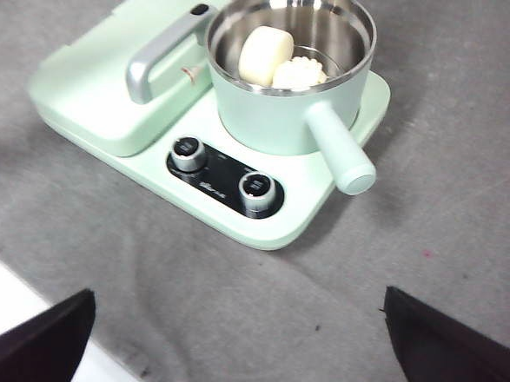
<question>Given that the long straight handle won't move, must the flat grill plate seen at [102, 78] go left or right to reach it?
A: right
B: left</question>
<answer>A: right</answer>
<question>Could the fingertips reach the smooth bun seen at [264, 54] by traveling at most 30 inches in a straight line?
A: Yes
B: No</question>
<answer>A: Yes</answer>
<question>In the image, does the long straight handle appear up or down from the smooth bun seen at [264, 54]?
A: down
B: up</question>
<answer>A: down</answer>
